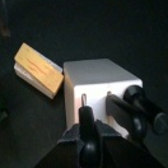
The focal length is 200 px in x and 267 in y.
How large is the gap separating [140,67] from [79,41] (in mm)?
114

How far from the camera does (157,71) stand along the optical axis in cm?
36.2

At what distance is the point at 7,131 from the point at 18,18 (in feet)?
0.507

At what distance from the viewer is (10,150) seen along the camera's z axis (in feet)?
0.972

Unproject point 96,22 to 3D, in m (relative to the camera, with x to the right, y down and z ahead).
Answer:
(0.022, -0.085, 0.378)

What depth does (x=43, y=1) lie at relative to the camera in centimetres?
37.8

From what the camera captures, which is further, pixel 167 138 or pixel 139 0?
pixel 139 0

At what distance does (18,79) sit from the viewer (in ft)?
1.081

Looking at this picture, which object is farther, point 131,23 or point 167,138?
point 131,23

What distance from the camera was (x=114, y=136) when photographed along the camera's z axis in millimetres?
114

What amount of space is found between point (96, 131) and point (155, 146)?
0.230 metres

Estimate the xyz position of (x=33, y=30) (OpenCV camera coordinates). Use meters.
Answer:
(-0.089, -0.071, 0.359)

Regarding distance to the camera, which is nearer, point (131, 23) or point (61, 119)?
point (61, 119)

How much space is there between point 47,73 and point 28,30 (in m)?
0.092

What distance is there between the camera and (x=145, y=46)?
0.375m

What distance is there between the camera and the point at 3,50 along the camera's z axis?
0.341m

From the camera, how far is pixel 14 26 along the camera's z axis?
357 millimetres

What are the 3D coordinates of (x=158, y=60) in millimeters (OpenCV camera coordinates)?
(135, -31, 369)

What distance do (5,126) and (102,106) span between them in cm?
18.3

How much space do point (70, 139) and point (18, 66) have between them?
0.744 feet

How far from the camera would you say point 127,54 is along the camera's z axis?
0.366 metres
